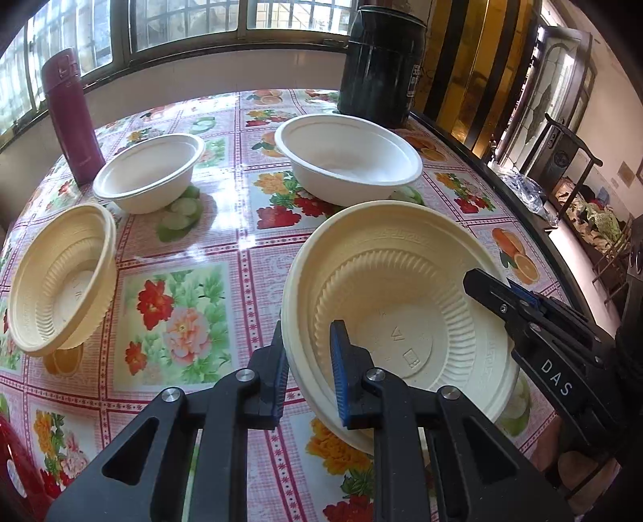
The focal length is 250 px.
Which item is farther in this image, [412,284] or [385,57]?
[385,57]

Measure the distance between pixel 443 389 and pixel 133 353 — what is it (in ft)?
0.610

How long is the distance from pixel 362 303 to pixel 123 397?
0.180 m

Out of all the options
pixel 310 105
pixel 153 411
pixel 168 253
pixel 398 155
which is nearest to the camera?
pixel 153 411

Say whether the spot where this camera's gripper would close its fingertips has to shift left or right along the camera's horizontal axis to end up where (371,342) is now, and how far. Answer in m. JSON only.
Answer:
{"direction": "right", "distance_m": 0.039}

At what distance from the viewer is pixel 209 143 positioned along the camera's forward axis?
31.3cm

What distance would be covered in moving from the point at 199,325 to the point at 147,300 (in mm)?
52

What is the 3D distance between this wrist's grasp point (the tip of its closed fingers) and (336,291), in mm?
32

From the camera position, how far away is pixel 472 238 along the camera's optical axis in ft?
0.474

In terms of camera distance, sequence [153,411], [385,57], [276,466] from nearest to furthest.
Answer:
[153,411] → [276,466] → [385,57]

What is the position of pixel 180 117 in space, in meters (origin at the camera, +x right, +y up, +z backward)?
(-0.257, 0.294, -0.385)

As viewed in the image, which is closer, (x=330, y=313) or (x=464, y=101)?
(x=330, y=313)

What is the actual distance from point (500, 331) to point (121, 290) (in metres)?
0.284

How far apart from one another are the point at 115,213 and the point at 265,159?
7.75 inches

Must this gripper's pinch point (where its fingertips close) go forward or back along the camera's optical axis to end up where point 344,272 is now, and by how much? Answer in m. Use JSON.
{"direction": "forward", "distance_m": 0.024}

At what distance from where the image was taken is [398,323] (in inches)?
6.12

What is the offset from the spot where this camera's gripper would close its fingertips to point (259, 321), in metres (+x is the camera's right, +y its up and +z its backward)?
(-0.033, -0.004, -0.034)

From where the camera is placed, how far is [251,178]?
0.261 meters

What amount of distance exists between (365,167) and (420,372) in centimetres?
23.8

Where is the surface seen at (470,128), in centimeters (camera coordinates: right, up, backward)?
(93.4, 78.0, -104.2)

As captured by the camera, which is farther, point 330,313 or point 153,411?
point 330,313

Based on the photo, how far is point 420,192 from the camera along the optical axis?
0.279 meters

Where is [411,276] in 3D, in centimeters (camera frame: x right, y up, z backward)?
(7.4, -0.9, -16.7)

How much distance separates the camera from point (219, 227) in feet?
0.693

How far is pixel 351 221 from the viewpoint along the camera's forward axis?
5.74 inches

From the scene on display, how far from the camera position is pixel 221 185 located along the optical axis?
0.250 metres

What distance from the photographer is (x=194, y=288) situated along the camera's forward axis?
0.174 meters
